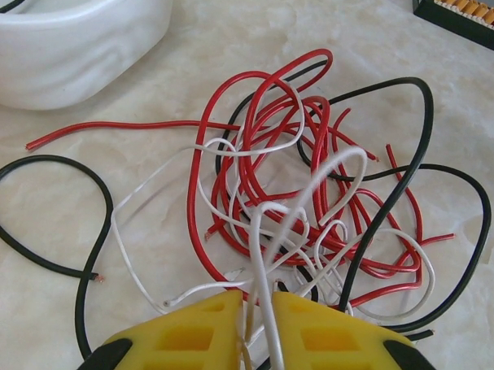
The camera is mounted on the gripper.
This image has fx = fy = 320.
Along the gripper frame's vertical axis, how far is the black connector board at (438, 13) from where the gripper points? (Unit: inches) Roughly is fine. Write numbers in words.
Four inches up.

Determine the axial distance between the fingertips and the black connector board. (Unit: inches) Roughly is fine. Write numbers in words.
Fourteen inches.

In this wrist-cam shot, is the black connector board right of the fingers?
Yes.

